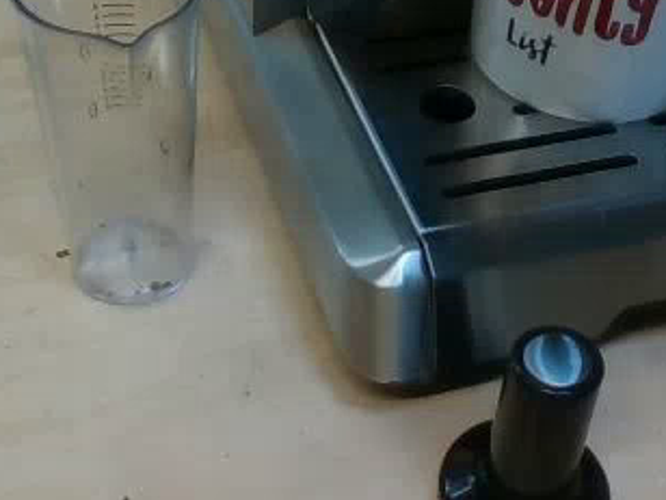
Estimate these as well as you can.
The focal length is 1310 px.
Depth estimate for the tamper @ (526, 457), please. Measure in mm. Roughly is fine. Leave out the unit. 350
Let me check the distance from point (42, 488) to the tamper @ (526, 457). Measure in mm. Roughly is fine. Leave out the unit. 141
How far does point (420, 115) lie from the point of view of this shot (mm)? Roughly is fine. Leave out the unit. 421
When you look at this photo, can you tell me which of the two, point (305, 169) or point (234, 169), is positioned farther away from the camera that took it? point (234, 169)
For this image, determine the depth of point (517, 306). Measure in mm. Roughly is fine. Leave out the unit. 393
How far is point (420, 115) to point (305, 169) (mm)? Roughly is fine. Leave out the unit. 42
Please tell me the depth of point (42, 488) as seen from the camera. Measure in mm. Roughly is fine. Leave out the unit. 382
